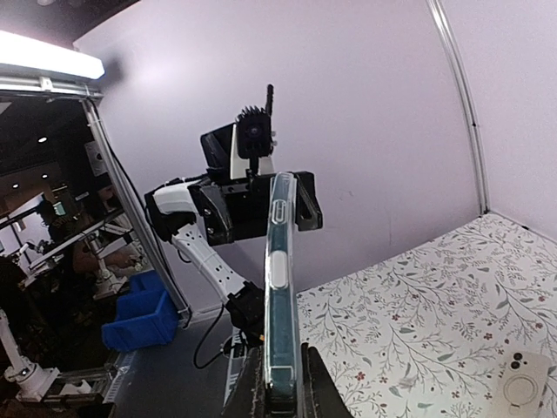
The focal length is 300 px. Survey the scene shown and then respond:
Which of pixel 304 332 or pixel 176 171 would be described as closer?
pixel 304 332

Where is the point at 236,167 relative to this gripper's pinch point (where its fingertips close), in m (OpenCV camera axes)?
(-0.057, -0.104, 0.284)

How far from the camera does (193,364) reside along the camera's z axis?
643 millimetres

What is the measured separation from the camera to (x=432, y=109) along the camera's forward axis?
2.450ft

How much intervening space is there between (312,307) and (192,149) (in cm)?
51.1

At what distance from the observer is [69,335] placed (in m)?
2.579

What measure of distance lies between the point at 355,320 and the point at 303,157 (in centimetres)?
42.6

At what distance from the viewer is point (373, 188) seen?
80.5 centimetres

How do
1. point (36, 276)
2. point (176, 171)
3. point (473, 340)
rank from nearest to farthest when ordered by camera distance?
point (473, 340) → point (176, 171) → point (36, 276)

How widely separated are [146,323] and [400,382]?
0.654m

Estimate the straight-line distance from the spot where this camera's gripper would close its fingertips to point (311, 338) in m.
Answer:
0.578

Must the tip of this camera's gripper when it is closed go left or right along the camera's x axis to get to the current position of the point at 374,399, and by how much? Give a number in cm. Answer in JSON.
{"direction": "right", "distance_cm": 15.6}

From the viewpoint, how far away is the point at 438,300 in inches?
22.06

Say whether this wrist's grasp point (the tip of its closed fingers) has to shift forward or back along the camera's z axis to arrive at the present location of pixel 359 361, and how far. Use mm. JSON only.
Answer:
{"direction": "forward", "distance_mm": 407}

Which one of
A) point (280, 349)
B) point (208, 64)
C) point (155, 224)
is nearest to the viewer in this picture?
point (280, 349)

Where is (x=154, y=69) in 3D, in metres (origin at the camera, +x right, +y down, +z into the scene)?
(-0.332, -0.365, 0.680)

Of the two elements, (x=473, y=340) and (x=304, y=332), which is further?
(x=304, y=332)

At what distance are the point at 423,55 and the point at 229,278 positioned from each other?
2.574 ft

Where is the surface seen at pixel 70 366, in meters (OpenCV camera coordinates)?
(-2.005, 1.519, 2.076)

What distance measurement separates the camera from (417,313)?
555mm

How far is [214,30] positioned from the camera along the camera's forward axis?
66.1 cm

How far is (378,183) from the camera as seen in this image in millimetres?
802

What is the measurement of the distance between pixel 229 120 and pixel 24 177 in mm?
4922

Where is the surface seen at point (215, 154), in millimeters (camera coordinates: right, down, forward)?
(-87, -71, 389)

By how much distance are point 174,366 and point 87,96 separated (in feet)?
2.388

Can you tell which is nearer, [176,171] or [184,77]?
[184,77]

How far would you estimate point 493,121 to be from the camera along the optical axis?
2.163ft
